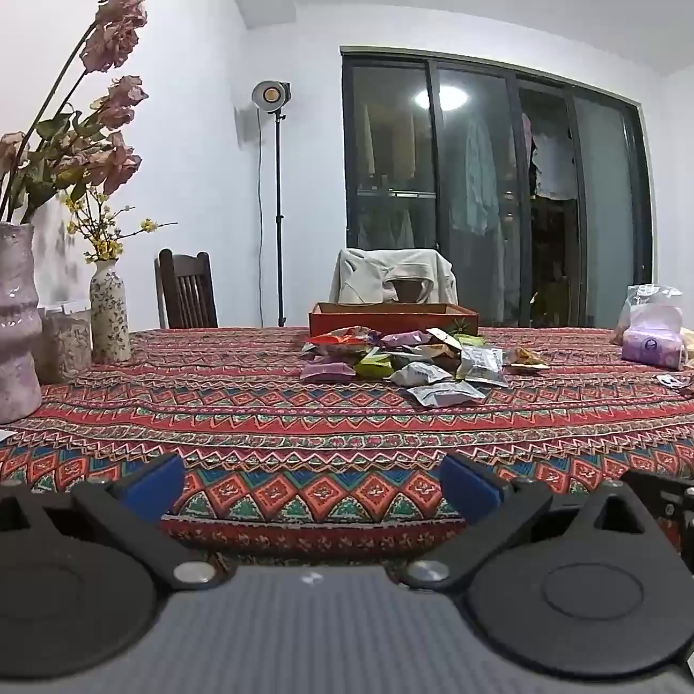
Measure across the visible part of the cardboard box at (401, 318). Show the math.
True span ≈ 32.7 cm
Edges: (309, 319), (478, 318)
Span in pixels = sqrt((478 - 309)^2 + (319 - 318)^2) = 169 px
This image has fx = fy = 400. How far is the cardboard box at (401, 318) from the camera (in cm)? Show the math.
Distance = focal length * true span / span in pixels = 400 * 32.7 / 169 = 77.4 cm
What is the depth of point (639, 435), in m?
0.313
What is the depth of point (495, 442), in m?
0.343
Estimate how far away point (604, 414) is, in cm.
37.7
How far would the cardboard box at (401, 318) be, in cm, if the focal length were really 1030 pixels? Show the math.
Distance = focal length * true span / span in pixels = 1030 * 32.7 / 169 = 199.3 cm
